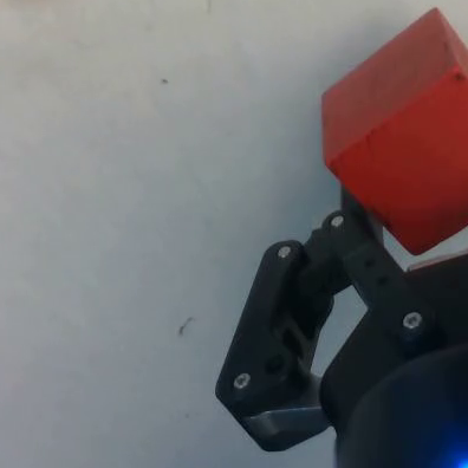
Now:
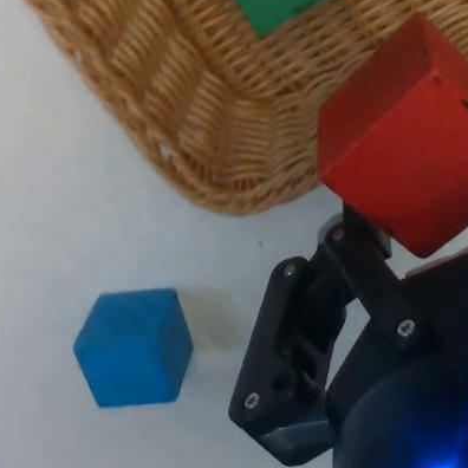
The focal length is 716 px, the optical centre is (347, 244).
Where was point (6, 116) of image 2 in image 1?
out of view
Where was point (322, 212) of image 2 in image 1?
out of view
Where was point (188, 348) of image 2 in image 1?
out of view
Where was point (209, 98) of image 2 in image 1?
out of view
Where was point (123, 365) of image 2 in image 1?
out of view
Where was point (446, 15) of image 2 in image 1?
out of view
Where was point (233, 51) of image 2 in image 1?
out of view
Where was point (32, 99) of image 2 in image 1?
out of view
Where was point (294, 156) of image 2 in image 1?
out of view
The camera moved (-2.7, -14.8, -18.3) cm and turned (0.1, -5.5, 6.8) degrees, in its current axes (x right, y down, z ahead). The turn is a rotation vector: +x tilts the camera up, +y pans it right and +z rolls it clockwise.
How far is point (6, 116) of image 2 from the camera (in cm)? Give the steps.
Match in image 1: out of view, so can't triangulate
Depth by eye ≈ 38.6 cm
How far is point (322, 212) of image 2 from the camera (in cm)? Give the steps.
Match in image 1: out of view, so can't triangulate
Depth by eye ≈ 41.2 cm
